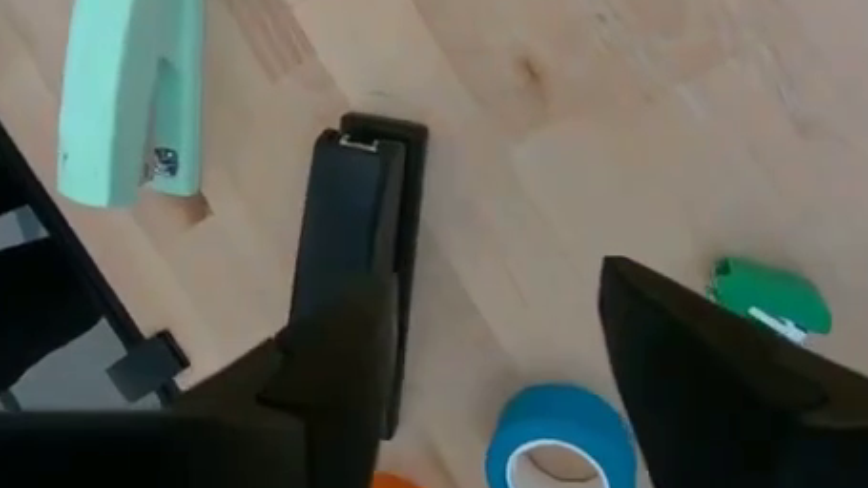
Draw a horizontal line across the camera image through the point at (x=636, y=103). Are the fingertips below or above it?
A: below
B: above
A
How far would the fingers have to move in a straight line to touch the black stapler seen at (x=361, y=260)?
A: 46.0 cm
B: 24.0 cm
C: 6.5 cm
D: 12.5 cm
D
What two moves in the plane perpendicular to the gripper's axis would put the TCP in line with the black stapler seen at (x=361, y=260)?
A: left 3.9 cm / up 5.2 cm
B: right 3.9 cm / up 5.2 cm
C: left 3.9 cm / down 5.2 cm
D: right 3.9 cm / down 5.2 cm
C
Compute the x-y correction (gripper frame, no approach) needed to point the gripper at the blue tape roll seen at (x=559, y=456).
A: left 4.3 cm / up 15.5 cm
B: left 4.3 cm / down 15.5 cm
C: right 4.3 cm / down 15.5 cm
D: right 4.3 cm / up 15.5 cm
C
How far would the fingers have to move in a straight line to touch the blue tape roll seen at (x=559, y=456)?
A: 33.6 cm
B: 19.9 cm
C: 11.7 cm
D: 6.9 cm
B
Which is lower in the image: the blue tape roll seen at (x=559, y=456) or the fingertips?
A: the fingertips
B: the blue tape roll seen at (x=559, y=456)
B
